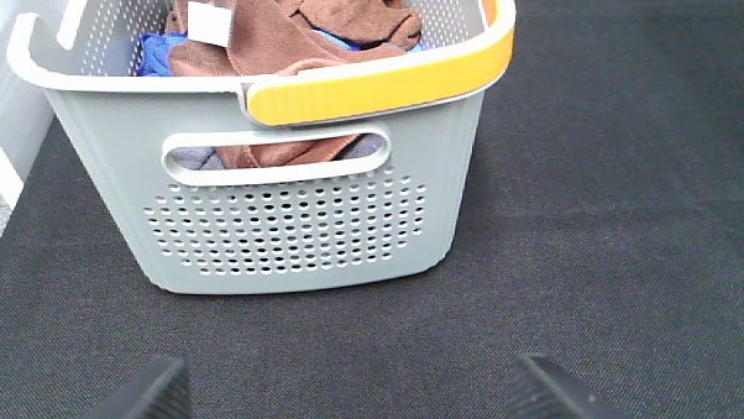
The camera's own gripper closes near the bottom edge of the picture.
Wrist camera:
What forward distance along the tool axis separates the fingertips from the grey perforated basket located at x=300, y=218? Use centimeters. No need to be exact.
25 centimeters.

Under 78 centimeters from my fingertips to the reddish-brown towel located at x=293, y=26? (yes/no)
Yes.

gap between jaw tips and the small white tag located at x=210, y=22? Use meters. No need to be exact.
0.39 meters.

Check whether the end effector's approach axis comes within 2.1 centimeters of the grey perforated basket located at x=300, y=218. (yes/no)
No.

